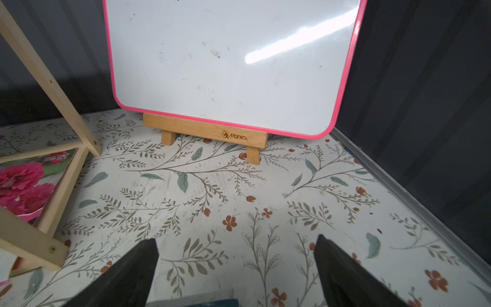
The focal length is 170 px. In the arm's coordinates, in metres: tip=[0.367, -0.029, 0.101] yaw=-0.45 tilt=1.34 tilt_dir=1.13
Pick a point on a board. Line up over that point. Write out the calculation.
Board: pixel (243, 64)
Going straight down, the gripper lands at: (241, 297)
Error right in the picture ≈ 0.005 m
Error up in the picture ≈ 0.208 m
Picture right, in the arm's axes = (cos(yaw), sin(yaw)) = (cos(-0.45), sin(-0.45)) = (0.900, -0.435)
Picture up, in the arm's axes = (-sin(yaw), cos(yaw)) = (0.435, 0.900)
Move = error right × picture right + error up × picture up = 0.005 × (0.900, -0.435) + 0.208 × (0.435, 0.900) = (0.095, 0.185) m
New position = tip + move = (0.367, -0.029) + (0.095, 0.185) = (0.462, 0.156) m
Distance to move = √(0.095² + 0.185²) = 0.208 m
Lined up before moving (within 0.02 m)? 0.208 ≥ 0.02, so no
